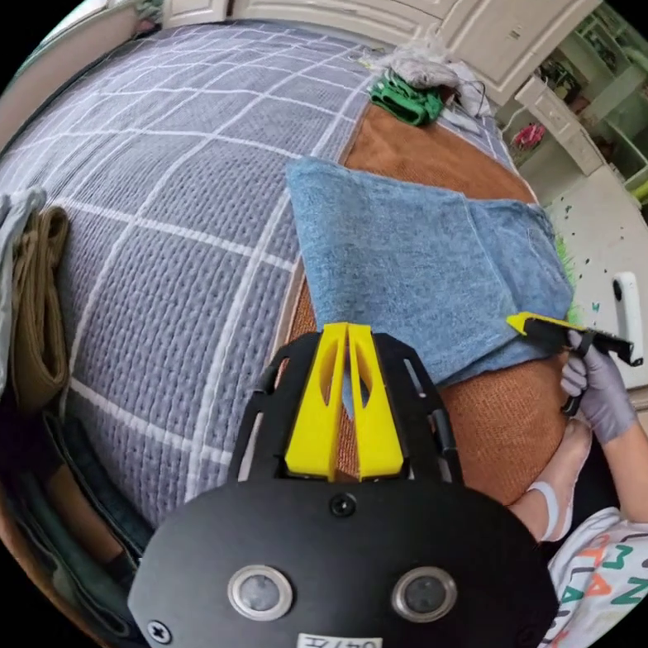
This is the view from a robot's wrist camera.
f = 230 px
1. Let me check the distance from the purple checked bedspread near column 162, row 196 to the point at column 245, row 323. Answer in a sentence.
The purple checked bedspread near column 162, row 196 and the point at column 245, row 323 sit about 392 mm from each other.
